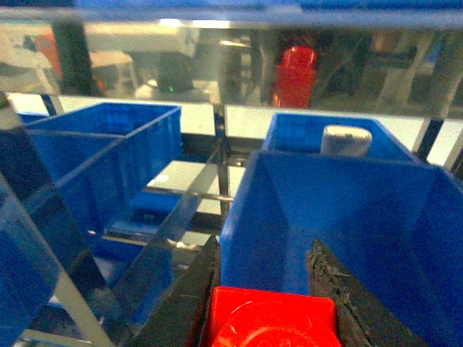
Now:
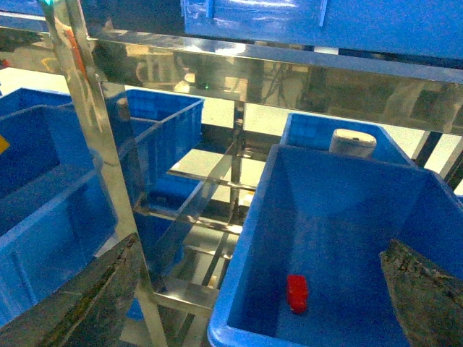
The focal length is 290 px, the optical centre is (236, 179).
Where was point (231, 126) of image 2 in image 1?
[213, 132]
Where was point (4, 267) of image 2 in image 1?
out of view
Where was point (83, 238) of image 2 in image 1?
[24, 285]
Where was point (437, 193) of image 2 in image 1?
[449, 191]
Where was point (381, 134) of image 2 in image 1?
[377, 128]
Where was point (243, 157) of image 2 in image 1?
[231, 166]
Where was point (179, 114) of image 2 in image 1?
[151, 125]
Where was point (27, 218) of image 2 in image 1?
out of view
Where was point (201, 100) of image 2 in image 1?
[178, 108]
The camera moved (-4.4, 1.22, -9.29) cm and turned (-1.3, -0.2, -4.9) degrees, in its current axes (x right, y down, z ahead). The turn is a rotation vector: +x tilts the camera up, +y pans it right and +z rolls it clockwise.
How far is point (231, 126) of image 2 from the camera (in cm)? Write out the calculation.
Same point in image 1: (213, 132)
Lens distortion: small
With the camera's turn undone = (213, 132) rotated by (1.3, 0.2, 4.9) degrees = (218, 123)
Parallax in x = 218 - 231 = -13 px
Pixels from centre = 218 - 236 = -18 px
Depth = (focal length * move right - pixels from centre * move ahead) / parallax = (290 * (-4.4) - (-18) * (-9.29)) / (-13) = (-1276 - 167.22) / (-13) = -1443.22 / (-13) = 111.0 cm
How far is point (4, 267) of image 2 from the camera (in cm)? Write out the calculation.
Same point in image 1: out of view, so can't triangulate
Estimated depth: about 36.0 cm
